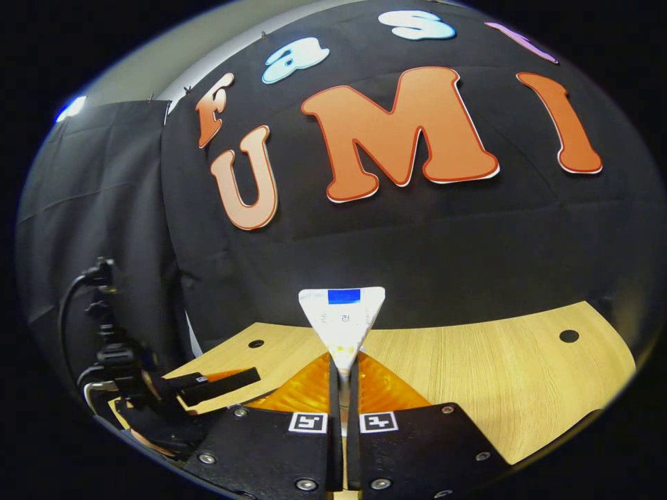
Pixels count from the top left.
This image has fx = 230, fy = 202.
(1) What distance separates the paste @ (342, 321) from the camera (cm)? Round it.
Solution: 13 centimetres or so.
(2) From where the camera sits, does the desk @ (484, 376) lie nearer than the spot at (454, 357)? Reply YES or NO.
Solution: YES
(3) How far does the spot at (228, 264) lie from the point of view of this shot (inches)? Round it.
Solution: The camera is 27 inches from the spot at (228, 264).
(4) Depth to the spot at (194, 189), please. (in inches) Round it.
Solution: Roughly 26 inches from the viewpoint.
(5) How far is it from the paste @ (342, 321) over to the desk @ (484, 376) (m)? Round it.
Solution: They're about 0.35 metres apart.
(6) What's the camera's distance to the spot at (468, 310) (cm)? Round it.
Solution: It's about 41 centimetres away.
